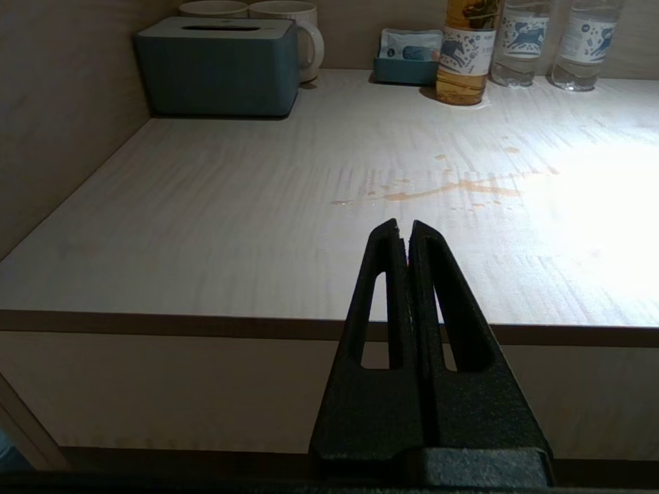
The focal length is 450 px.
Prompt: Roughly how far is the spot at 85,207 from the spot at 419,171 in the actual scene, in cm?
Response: Roughly 27.9 cm

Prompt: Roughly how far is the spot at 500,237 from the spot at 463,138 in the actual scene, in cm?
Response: Roughly 16.9 cm

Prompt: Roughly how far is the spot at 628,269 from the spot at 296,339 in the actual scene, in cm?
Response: Roughly 23.1 cm

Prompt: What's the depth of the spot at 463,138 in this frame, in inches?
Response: Roughly 17.9 in

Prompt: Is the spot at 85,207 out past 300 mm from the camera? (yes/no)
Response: Yes

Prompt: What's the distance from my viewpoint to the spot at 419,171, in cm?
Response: Roughly 40.0 cm

